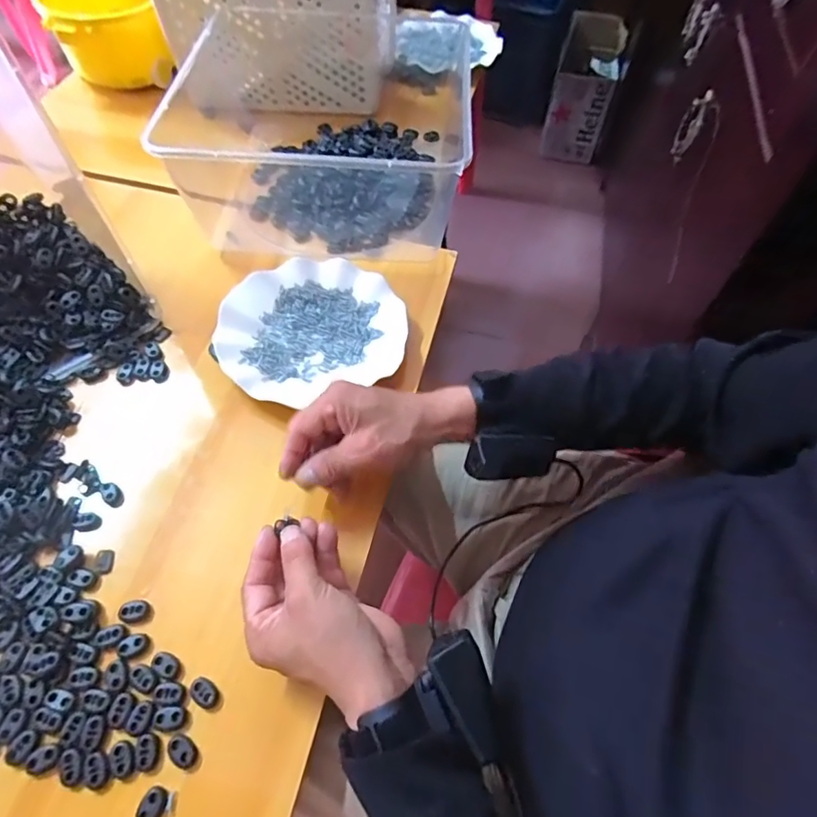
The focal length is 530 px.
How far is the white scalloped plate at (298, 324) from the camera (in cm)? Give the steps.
Edges: (211, 336), (408, 336)
Actual span ≈ 19.8 cm
Span in the image = 408 - 211 = 197 px
Depth = focal length · actual span / span in the image = 530 · 19.8 / 197 = 53.3 cm
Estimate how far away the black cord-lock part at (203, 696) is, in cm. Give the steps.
Edges: (193, 681), (217, 705)
Actual span ≈ 2.4 cm
Span in the image = √((217 - 193)² + (705 - 681)²) = 34 px
Depth = focal length · actual span / span in the image = 530 · 2.4 / 34 = 37.4 cm
